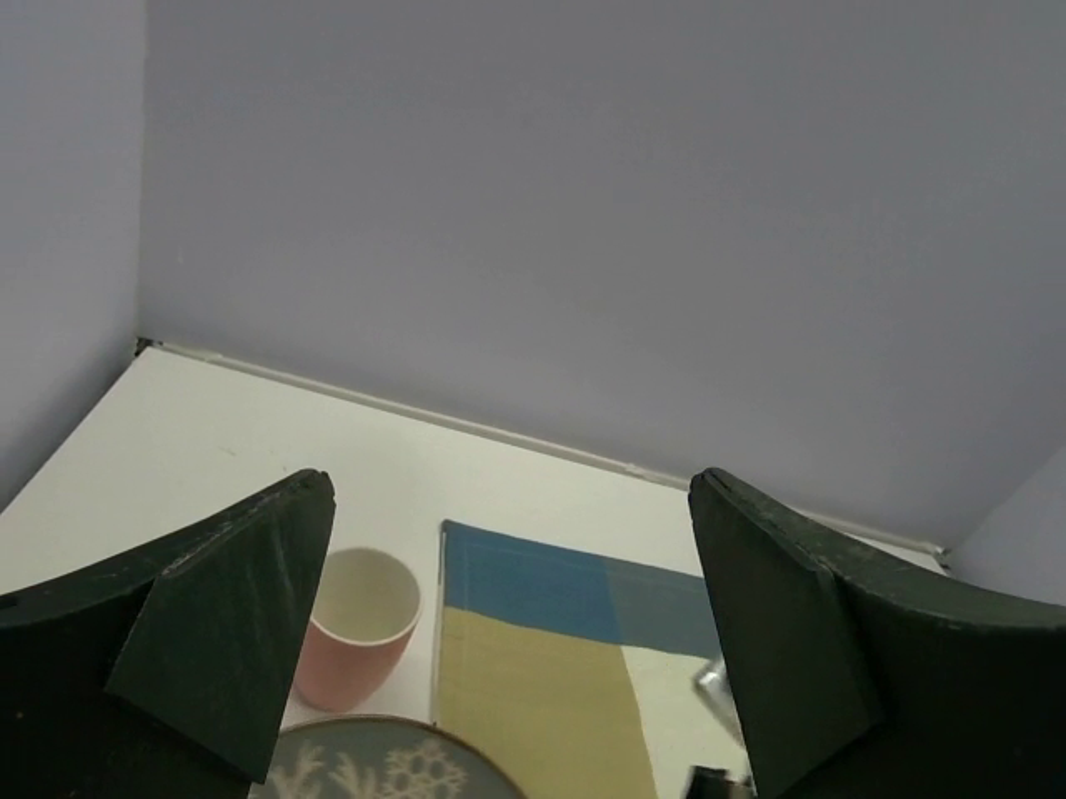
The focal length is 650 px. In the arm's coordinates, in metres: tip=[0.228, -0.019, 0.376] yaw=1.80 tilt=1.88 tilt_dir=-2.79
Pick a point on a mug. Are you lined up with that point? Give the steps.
Mug: pixel (368, 600)
Spot straight below the gripper: below the image
Error right in the image ≈ -0.013 m
Error up in the image ≈ 0.213 m
Image right, in the arm's axes = (cos(yaw), sin(yaw)) = (cos(1.80), sin(1.80)) = (-0.227, 0.974)
Image up, in the arm's axes = (-sin(yaw), cos(yaw)) = (-0.974, -0.227)
Move = error right × image right + error up × image up = -0.013 × (-0.227, 0.974) + 0.213 × (-0.974, -0.227) = (-0.205, -0.061) m
Target = tip + move = (0.228, -0.019) + (-0.205, -0.061) = (0.023, -0.080) m
Distance to move = √((-0.205)² + (-0.061)²) = 0.214 m
Lined up (within 0.02 m)? 0.214 ≥ 0.02, so no
